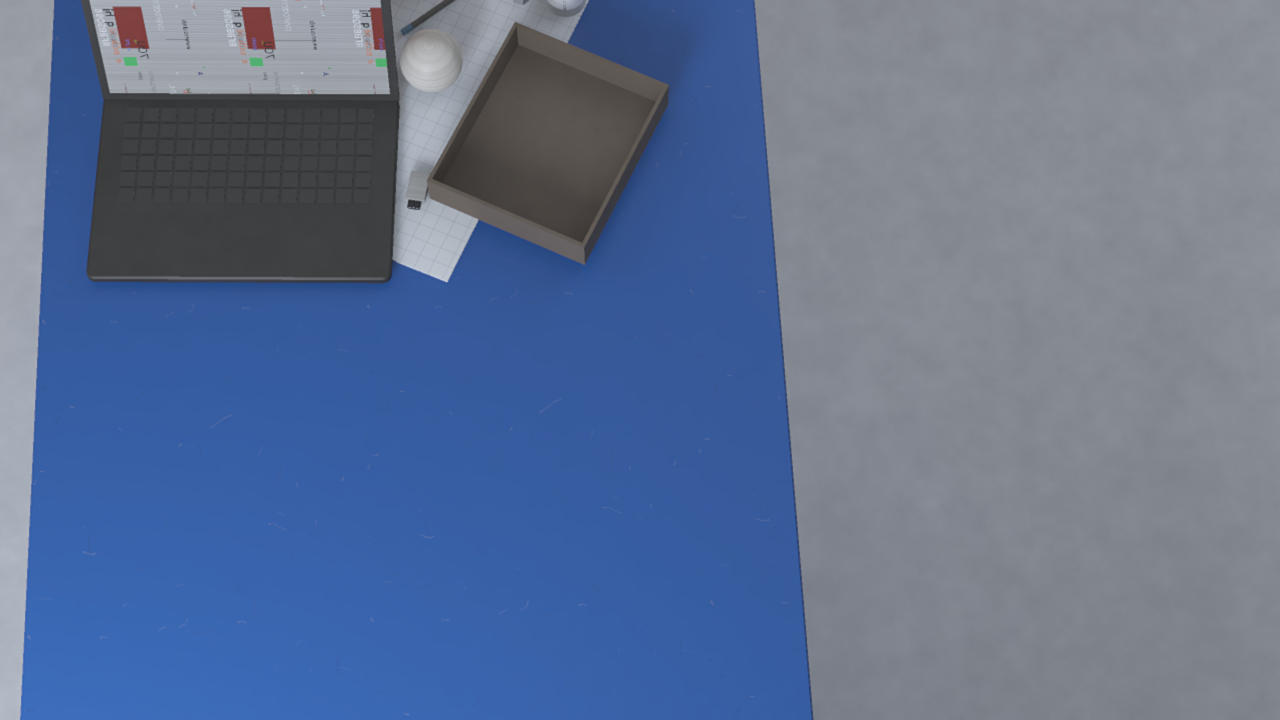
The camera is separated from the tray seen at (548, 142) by 2.5 meters.
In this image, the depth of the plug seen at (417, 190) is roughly 2.4 meters.
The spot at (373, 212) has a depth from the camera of 2.4 meters.
